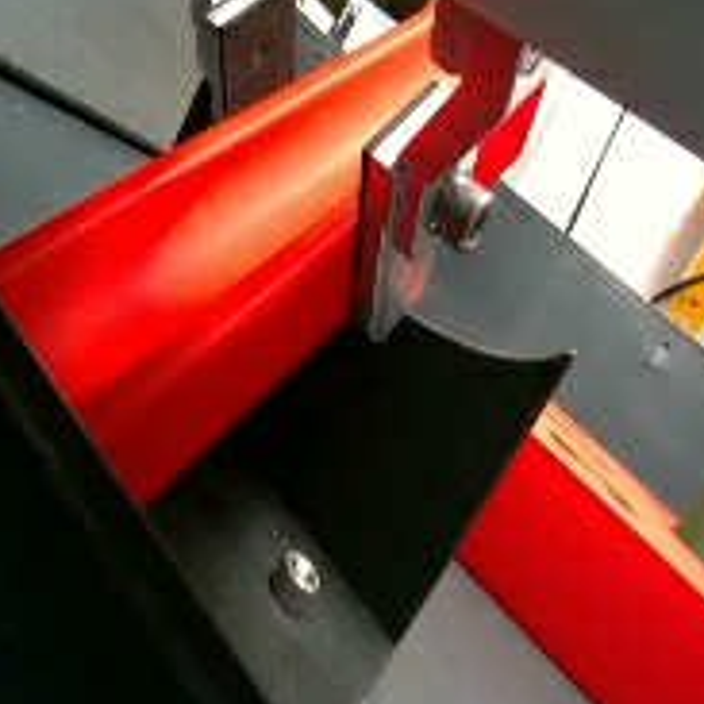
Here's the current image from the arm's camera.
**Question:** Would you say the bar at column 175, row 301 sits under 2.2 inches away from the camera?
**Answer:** no

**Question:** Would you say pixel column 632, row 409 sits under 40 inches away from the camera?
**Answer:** yes

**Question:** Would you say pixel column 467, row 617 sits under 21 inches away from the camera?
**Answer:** yes

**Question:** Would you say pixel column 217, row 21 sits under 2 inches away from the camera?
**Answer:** no

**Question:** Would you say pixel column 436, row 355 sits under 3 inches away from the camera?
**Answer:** no

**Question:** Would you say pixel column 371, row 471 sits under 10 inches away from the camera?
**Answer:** yes

